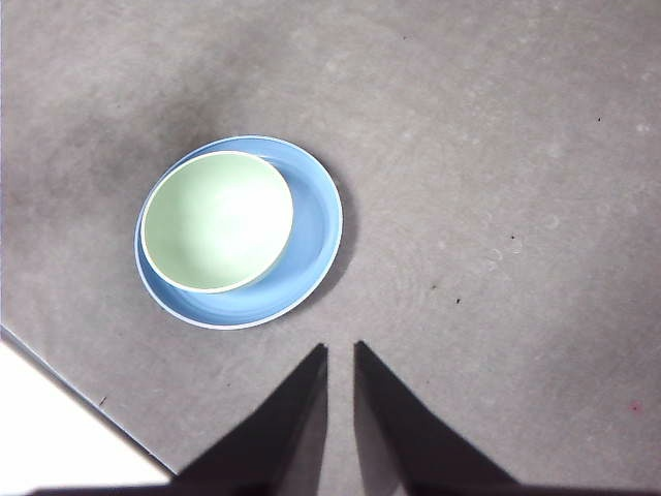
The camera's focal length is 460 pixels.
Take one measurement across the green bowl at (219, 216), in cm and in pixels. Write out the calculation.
Actual size ≈ 13.3 cm
Edges: (142, 221), (291, 221)
Apparent size = 291 - 142 = 149 px
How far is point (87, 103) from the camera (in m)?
0.55
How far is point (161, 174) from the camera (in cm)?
50.5
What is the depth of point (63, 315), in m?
0.45
